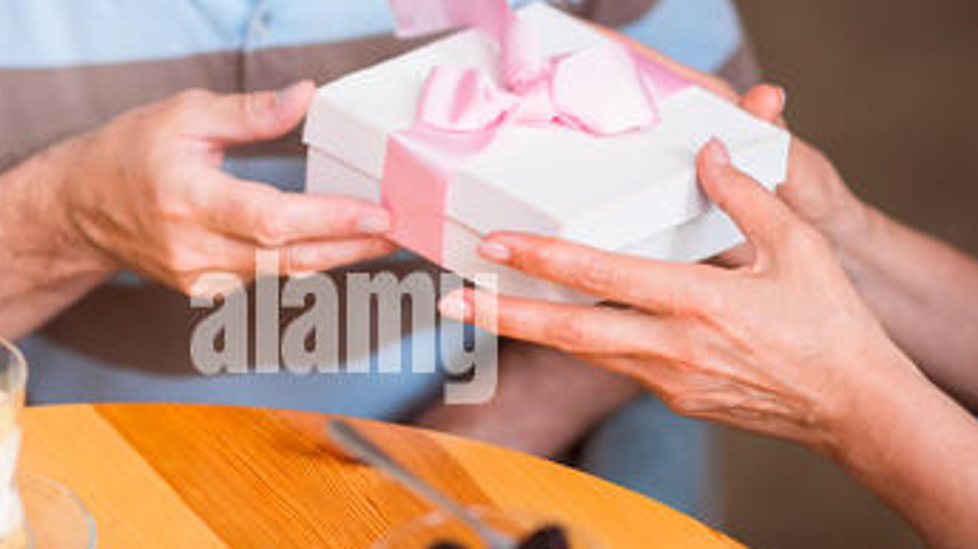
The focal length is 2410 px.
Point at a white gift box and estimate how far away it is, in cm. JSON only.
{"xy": [544, 163], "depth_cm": 95.2}
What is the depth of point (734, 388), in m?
0.98
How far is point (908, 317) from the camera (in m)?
1.10
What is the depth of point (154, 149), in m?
1.02
